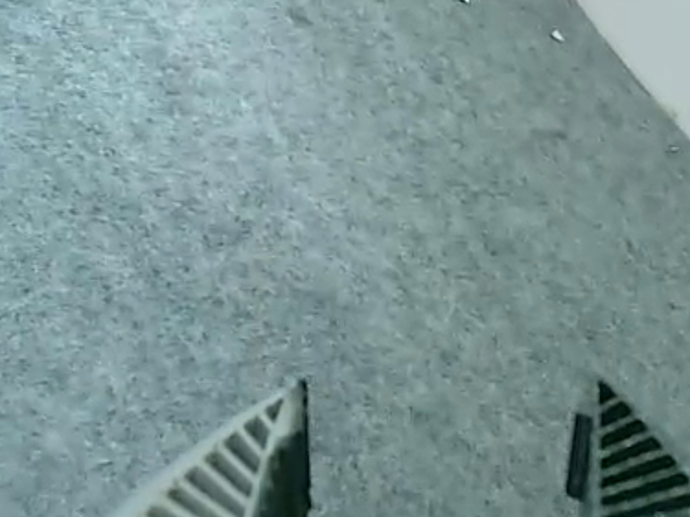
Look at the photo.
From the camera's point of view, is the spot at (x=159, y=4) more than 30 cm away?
yes
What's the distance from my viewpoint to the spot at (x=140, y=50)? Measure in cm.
It's about 35.3 cm away.
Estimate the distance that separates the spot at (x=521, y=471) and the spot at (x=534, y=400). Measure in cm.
Around 3.4 cm, point to point.
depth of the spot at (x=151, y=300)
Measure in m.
0.280 m, roughly.
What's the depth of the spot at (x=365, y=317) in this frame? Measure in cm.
I'd say 31.2 cm.
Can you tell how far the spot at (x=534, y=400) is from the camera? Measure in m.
0.319 m.
